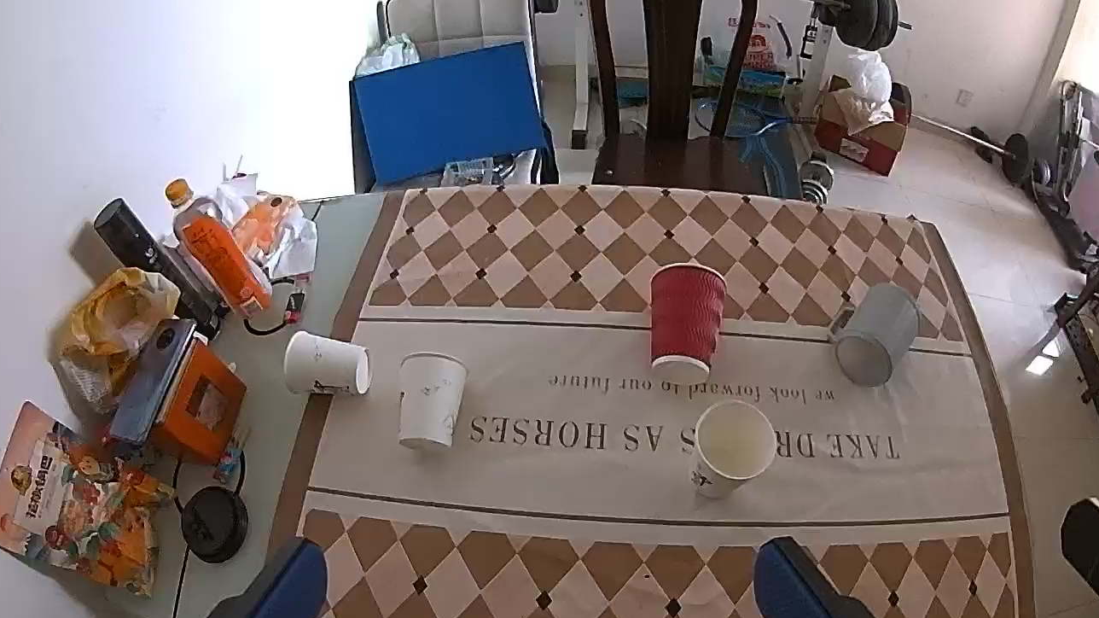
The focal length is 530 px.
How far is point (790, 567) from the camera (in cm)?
9.4
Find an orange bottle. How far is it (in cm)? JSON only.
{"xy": [218, 245], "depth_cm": 55.1}
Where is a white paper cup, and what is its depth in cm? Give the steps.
Pixel: (432, 400)
Opposite edges: (427, 448), (434, 352)
Size in pixels = √((434 − 427)² + (448 − 352)²) = 96 px
Physical size ≈ 9.7 cm
Depth = focal length × physical size / size in pixels = 530 × 9.7 / 96 = 53.6 cm
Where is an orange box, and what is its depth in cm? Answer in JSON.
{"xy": [193, 403], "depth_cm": 50.6}
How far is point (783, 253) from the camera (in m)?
0.65
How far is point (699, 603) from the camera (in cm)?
44.6
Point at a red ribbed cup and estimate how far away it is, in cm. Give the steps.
Pixel: (688, 330)
Opposite edges: (687, 263), (687, 383)
Size in pixels = 383 − 263 = 120 px
Physical size ≈ 12.9 cm
Depth = focal length × physical size / size in pixels = 530 × 12.9 / 120 = 57.0 cm
